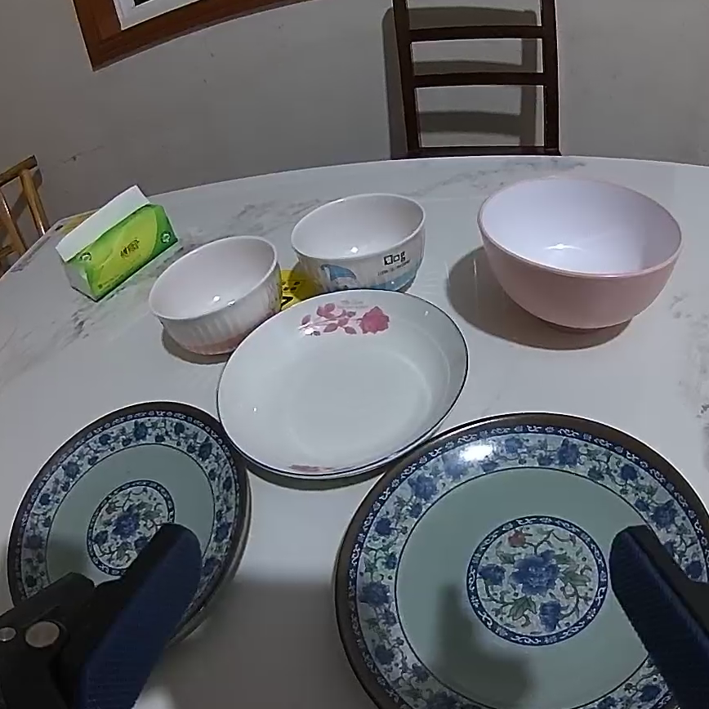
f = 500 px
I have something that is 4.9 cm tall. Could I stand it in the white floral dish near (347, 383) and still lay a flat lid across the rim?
nope
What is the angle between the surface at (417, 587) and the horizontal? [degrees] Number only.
7
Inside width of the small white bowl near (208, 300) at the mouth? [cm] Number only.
10.8
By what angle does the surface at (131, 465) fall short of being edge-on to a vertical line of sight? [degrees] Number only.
83
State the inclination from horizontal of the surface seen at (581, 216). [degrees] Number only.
76
